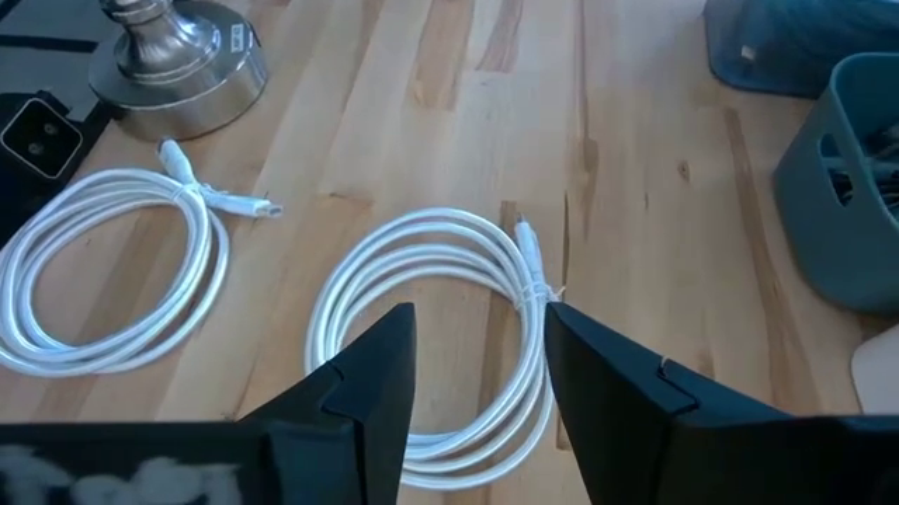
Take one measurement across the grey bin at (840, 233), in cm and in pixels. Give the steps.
Actual span ~ 13.5 cm
Edges: (836, 66), (836, 302)
Apparent span = 302 - 66 = 236 px
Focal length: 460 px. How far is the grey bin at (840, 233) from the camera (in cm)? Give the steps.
Distance = focal length * actual span / apparent span = 460 * 13.5 / 236 = 26.3 cm
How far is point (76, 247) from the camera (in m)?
0.305
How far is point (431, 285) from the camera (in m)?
0.289
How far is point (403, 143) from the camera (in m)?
0.345
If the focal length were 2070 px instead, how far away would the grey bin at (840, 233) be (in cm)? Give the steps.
Distance = focal length * actual span / apparent span = 2070 * 13.5 / 236 = 118.4 cm
